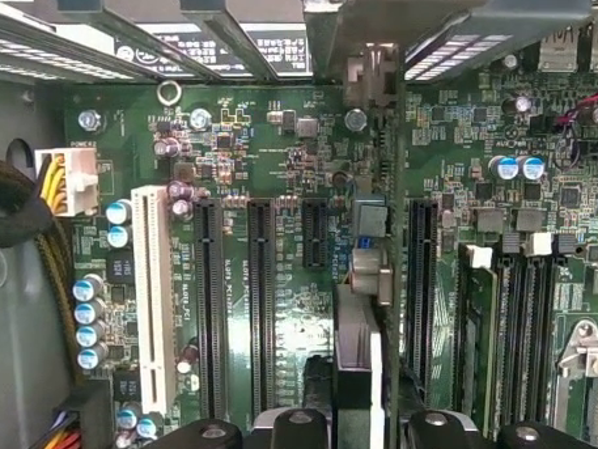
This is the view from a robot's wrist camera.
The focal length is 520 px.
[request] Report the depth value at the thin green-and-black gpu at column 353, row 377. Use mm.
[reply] The thin green-and-black gpu at column 353, row 377 sits about 117 mm away.
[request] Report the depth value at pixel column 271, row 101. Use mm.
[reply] Pixel column 271, row 101 sits about 192 mm away.
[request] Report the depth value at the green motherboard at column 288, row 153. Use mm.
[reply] The green motherboard at column 288, row 153 sits about 195 mm away.
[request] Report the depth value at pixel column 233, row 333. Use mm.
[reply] Pixel column 233, row 333 sits about 206 mm away.
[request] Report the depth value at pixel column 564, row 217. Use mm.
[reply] Pixel column 564, row 217 sits about 193 mm away.
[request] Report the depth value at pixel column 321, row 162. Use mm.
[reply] Pixel column 321, row 162 sits about 195 mm away.
